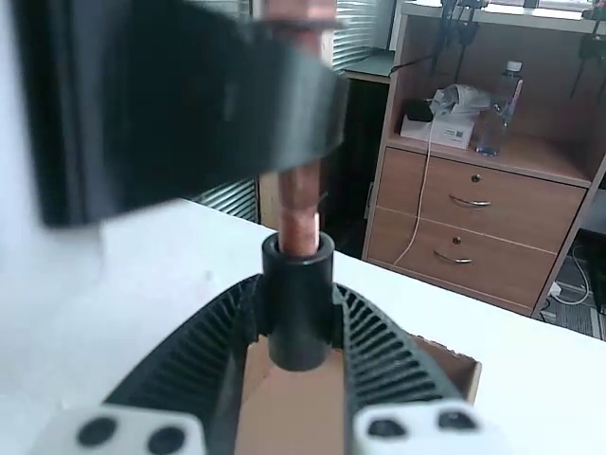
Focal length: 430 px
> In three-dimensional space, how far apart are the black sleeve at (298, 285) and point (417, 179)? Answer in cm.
107.7 cm
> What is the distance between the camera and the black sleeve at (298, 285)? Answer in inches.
4.6 in
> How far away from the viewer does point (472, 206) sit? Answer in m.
1.113 m
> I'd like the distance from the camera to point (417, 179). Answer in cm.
114.6 cm
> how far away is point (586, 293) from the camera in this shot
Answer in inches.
59.7 in
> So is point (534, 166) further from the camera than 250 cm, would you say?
no
